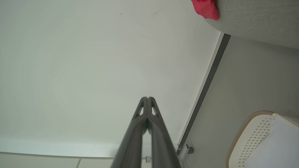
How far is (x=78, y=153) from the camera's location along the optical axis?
1.077 meters

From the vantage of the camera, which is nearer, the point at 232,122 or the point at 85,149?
the point at 232,122

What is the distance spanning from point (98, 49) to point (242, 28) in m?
0.608

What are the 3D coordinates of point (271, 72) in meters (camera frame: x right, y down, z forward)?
(0.466, -0.078, 0.411)

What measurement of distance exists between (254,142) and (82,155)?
51.87 inches

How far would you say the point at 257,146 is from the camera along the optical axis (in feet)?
1.324

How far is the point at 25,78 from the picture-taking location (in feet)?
2.141

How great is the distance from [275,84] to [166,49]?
48.8 cm

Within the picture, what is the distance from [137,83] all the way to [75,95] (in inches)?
16.26

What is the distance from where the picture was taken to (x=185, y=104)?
857 mm

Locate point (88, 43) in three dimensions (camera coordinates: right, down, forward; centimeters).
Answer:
(-31.4, -25.5, 59.3)

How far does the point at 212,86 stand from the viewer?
75.0cm

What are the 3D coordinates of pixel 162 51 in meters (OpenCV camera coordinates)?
(0.077, -0.230, 0.641)

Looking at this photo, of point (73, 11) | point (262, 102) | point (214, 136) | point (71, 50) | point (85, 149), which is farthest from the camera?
point (85, 149)

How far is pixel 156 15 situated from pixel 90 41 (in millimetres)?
355

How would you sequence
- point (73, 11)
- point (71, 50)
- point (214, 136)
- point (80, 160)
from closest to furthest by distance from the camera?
point (73, 11) → point (71, 50) → point (214, 136) → point (80, 160)

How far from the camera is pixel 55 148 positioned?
1.009 meters

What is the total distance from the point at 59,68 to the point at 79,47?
18.0 cm

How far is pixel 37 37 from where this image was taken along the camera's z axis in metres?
0.553

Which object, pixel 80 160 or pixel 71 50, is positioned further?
pixel 80 160

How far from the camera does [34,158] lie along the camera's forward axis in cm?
81.0

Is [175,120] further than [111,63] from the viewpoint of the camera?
Yes

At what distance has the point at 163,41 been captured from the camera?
2.008ft
